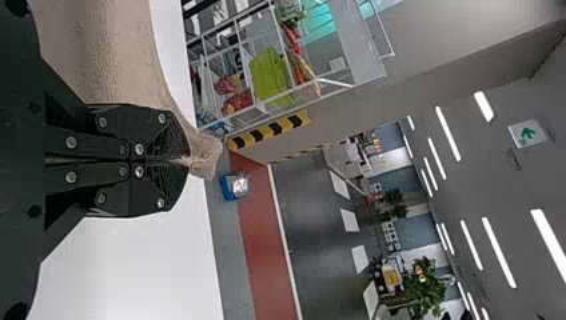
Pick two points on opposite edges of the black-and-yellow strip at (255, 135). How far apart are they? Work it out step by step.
Real span ≈ 80.0 cm
Endpoints: (227, 146), (306, 116)
Apparent span = √((306 − 227)² + (146 − 116)²) = 85 px
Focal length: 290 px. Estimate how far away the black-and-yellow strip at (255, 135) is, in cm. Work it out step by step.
Distance = focal length × real span ÷ apparent span = 290 × 80.0 ÷ 85 = 272.9 cm
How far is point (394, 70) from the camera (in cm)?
223.4
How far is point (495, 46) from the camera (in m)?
2.016
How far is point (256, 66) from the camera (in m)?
1.935
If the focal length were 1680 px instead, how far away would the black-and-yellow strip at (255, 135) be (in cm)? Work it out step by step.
Distance = focal length × real span ÷ apparent span = 1680 × 80.0 ÷ 85 = 1581.2 cm
